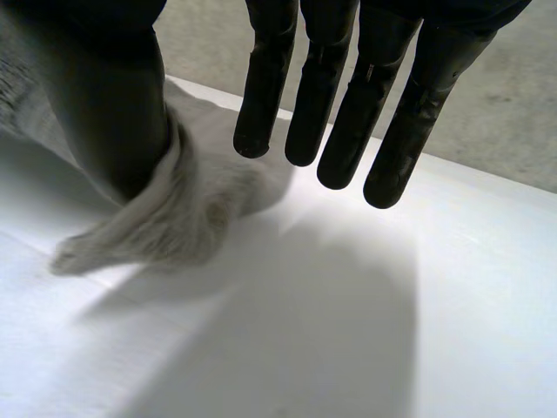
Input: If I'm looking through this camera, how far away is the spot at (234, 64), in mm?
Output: 644 millimetres
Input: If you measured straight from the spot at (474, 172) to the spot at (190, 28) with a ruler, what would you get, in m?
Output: 0.568 metres
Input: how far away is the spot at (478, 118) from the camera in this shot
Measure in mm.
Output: 529 millimetres
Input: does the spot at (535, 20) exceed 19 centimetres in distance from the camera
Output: yep
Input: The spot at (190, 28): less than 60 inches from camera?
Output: yep
